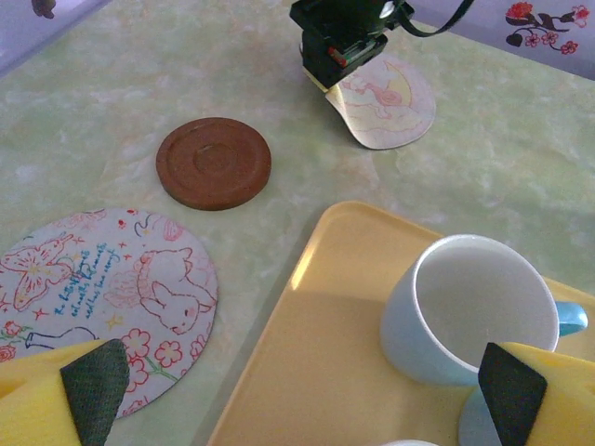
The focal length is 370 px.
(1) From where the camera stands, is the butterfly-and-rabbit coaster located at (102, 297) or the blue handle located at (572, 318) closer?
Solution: The blue handle is nearer.
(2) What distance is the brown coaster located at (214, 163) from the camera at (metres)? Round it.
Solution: It's roughly 0.36 metres from the lens.
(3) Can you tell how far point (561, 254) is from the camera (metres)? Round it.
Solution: I'd say 0.35 metres.
